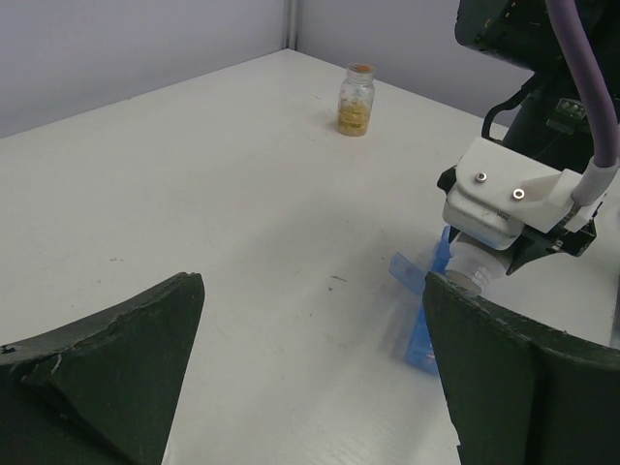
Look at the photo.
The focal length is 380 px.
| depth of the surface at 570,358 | 6.8 centimetres |
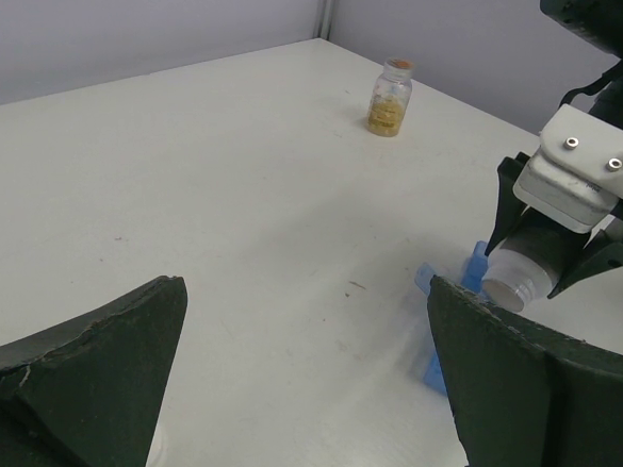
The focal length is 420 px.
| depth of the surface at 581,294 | 41.2 centimetres |
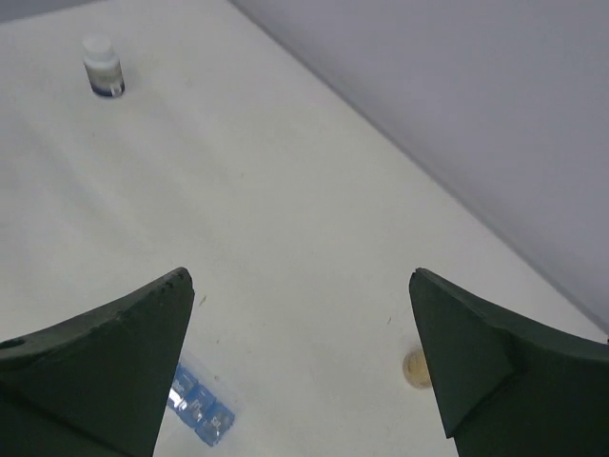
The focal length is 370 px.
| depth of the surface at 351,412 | 46.5 centimetres |
